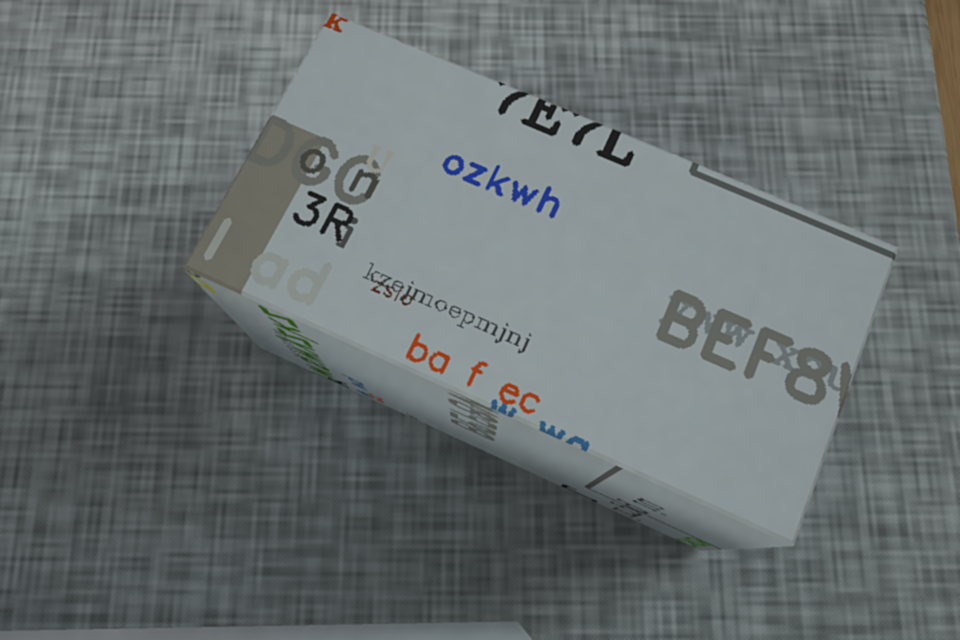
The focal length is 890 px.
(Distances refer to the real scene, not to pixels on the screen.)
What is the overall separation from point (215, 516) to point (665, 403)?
0.444 feet

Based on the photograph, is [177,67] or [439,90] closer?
[439,90]

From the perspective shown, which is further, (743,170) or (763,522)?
(743,170)

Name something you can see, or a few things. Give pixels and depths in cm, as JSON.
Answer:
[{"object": "box", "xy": [546, 289], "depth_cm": 18.9}]

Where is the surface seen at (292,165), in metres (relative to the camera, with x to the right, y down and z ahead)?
(-0.041, -0.034, 0.195)

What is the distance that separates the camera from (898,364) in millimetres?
262

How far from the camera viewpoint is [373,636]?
20.0cm

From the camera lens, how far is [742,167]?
0.913 feet

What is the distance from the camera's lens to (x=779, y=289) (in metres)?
0.19

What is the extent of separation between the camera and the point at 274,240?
19.1cm

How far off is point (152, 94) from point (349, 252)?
0.13 metres

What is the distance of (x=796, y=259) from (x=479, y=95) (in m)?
0.08

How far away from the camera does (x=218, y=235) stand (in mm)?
191

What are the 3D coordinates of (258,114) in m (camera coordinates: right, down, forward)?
(-0.070, -0.065, 0.281)

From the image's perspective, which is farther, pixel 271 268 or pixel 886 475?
pixel 886 475

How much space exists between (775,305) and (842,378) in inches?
0.79

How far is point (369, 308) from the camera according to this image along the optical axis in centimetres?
18.7

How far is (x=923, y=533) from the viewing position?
0.818ft
